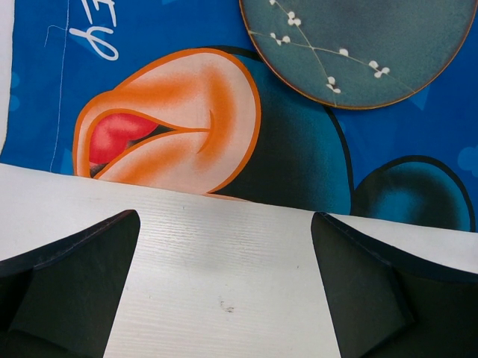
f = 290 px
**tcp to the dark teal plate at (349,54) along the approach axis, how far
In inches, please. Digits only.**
7.3

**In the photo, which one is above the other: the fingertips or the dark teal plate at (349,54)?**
the dark teal plate at (349,54)

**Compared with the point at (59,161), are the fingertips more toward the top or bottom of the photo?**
bottom

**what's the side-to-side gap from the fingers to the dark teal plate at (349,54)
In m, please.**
0.111 to the right

